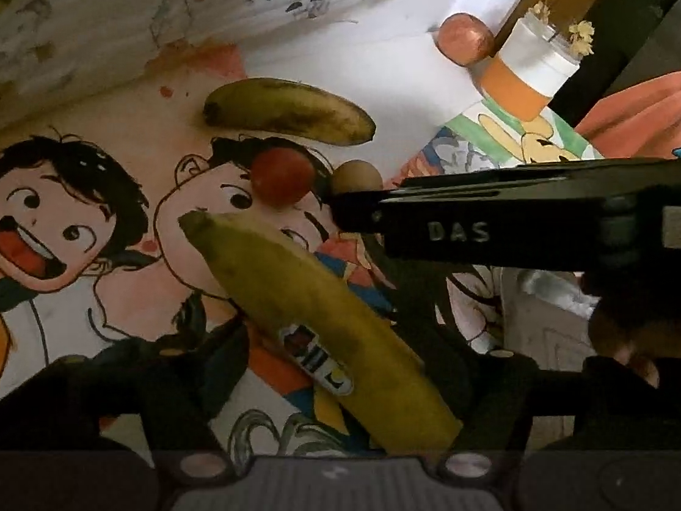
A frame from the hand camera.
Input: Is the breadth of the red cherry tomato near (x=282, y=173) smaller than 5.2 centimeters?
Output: yep
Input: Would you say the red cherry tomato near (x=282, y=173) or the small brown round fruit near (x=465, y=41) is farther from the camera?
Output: small brown round fruit
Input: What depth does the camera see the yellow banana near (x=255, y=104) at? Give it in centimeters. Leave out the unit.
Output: 23.6
